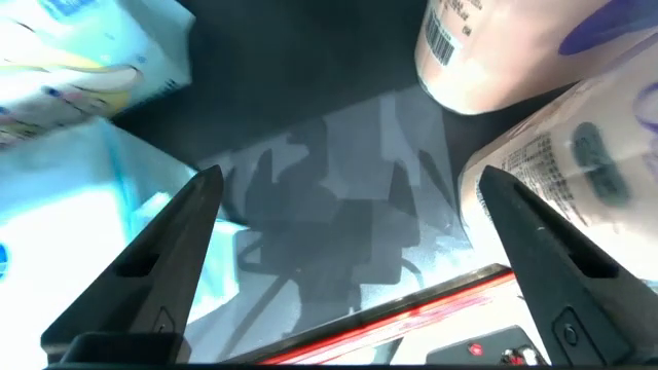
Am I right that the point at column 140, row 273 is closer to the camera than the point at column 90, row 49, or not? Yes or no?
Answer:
Yes
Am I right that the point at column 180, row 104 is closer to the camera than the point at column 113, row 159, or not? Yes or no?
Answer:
No
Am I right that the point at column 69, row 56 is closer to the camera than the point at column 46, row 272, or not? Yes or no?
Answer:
No
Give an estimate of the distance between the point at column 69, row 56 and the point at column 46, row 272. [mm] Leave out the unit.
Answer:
125
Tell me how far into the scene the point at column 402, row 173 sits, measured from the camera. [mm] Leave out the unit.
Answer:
229
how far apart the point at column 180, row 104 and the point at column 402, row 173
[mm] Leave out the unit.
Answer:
171
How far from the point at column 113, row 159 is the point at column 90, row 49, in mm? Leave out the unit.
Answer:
90
